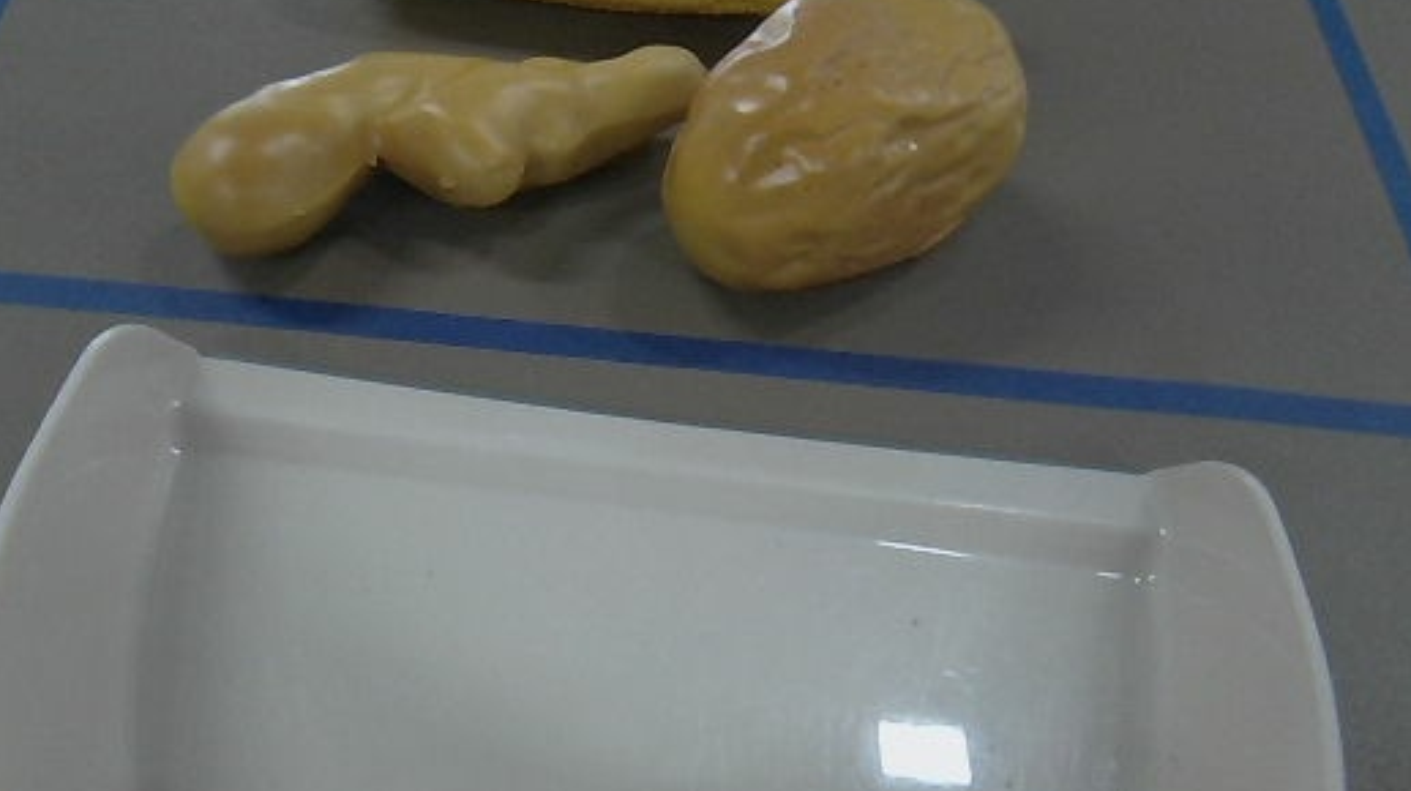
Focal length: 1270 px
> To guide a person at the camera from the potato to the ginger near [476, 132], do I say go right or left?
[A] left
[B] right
A
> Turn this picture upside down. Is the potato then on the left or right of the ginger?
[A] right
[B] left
B
